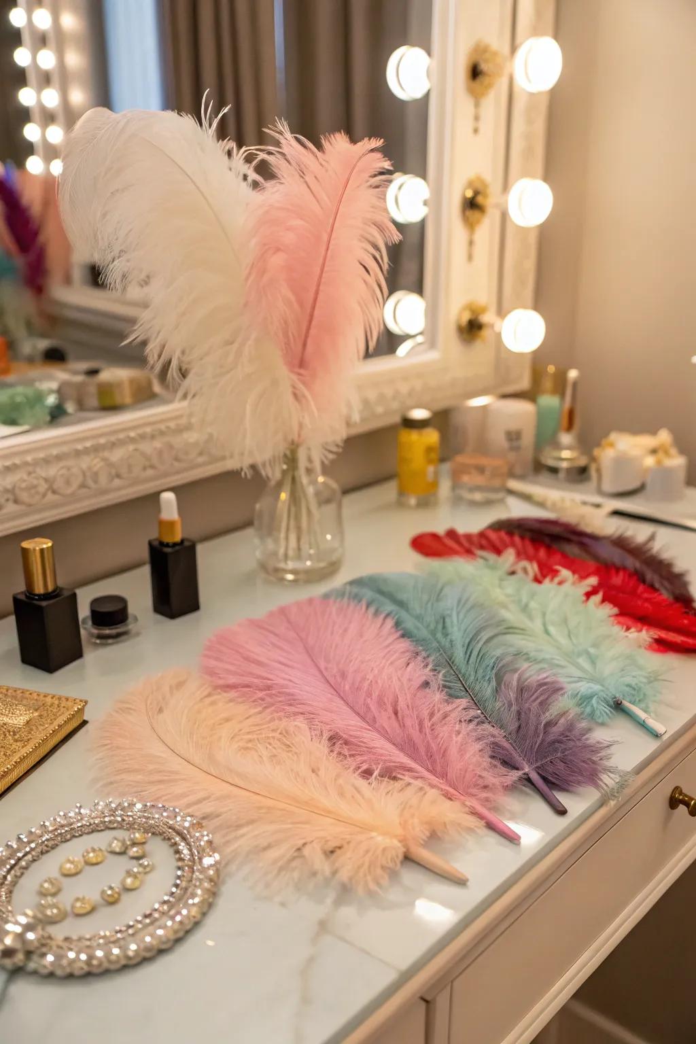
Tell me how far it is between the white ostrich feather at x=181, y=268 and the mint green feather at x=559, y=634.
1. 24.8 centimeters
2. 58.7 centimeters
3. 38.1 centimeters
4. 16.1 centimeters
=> 3. 38.1 centimeters
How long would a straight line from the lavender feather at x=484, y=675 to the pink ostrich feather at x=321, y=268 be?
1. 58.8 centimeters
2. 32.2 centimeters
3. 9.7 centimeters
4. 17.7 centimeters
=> 2. 32.2 centimeters
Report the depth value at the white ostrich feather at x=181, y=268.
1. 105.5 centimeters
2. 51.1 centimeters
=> 1. 105.5 centimeters
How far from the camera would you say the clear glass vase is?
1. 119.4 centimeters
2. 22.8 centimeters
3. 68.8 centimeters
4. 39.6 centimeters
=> 1. 119.4 centimeters
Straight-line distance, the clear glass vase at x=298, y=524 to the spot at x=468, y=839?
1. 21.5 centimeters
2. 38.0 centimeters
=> 2. 38.0 centimeters
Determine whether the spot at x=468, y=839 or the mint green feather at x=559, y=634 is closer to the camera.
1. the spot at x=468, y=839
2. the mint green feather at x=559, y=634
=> 1. the spot at x=468, y=839
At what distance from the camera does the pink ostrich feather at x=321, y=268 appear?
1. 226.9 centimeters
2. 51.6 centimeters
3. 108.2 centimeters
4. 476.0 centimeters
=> 3. 108.2 centimeters
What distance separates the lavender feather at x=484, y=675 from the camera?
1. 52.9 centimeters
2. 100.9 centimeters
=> 2. 100.9 centimeters
